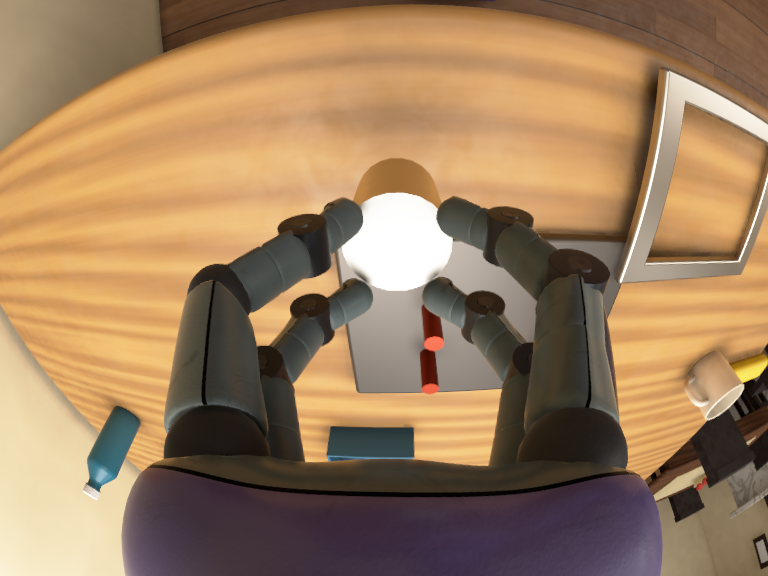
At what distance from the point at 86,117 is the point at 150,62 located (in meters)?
0.097

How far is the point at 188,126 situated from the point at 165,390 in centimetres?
41.3

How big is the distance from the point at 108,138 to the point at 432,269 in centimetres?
31.6

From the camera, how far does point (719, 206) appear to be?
22.5cm

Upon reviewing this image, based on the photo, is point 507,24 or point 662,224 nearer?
point 507,24

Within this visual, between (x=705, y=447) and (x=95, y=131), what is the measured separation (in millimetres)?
2435

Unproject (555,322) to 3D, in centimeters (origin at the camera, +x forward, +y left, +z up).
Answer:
(6.2, -3.5, -0.7)

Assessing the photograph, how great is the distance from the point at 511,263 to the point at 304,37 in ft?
0.689

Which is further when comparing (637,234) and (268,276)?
(637,234)

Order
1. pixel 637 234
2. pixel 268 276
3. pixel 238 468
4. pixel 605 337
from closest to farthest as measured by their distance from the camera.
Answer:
1. pixel 238 468
2. pixel 605 337
3. pixel 268 276
4. pixel 637 234

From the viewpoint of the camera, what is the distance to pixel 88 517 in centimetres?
50.0

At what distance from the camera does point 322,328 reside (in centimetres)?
12.8

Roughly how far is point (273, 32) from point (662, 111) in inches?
11.64

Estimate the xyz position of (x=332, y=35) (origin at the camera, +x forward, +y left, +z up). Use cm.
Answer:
(18.0, 3.5, 17.3)

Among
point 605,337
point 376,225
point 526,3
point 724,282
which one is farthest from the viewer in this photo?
point 526,3

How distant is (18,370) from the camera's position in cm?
40.9

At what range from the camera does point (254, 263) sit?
0.282 feet

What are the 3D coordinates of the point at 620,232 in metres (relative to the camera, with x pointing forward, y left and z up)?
(0.257, -0.224, 0.053)

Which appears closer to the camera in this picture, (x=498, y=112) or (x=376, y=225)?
(x=376, y=225)

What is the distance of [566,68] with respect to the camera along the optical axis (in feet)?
0.597

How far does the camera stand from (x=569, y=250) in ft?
0.267

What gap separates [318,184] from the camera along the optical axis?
0.247 m

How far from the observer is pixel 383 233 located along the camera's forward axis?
0.437ft
